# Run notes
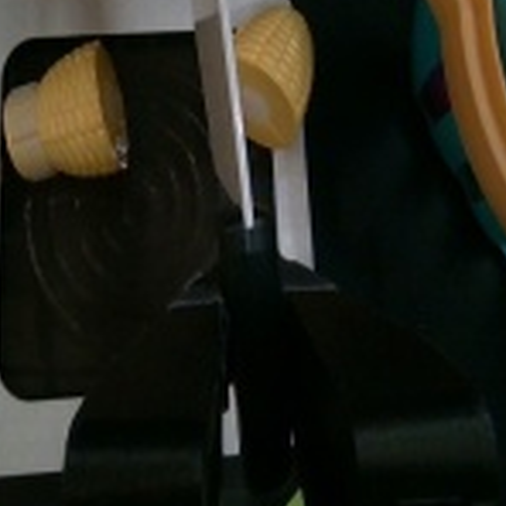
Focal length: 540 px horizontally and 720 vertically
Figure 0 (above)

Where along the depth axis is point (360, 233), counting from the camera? 10.8 inches
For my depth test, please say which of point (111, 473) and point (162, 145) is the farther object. point (162, 145)
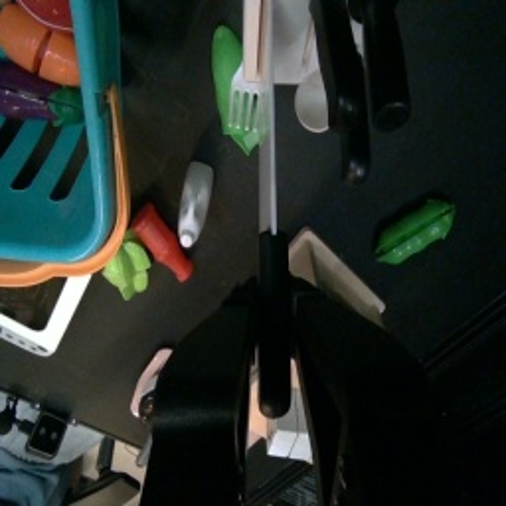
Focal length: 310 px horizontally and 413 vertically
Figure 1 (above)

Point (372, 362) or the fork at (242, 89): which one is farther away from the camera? the fork at (242, 89)
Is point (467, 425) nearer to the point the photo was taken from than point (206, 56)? no
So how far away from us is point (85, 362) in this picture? 18.3 inches
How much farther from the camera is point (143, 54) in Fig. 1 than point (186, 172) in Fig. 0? 1.5 inches
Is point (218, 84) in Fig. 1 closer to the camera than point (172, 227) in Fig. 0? no
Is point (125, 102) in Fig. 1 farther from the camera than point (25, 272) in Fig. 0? yes
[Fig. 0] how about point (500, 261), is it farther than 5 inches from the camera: yes
